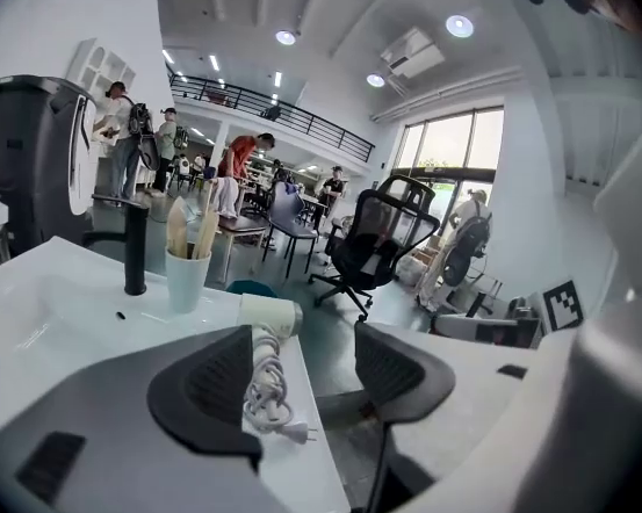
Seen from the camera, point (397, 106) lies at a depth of 436 centimetres.
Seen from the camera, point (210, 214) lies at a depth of 26 centimetres.
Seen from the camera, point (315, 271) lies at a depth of 199 centimetres.
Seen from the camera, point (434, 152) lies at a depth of 423 centimetres.
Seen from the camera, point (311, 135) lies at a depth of 521 centimetres.
